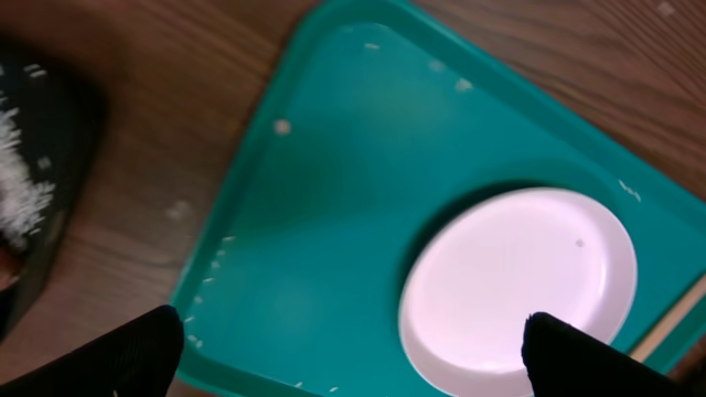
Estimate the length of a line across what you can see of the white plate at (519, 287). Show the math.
Actual size ~ 18.8 cm
Edge pixels: (409, 360), (620, 223)
Size in pixels = sqrt((620 - 409)**2 + (360 - 223)**2) = 252 px
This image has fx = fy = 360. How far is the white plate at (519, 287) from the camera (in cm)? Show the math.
Distance = focal length * actual size / size in pixels = 360 * 18.8 / 252 = 26.9 cm
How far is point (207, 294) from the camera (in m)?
0.260
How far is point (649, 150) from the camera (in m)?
0.269
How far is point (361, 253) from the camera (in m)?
0.264
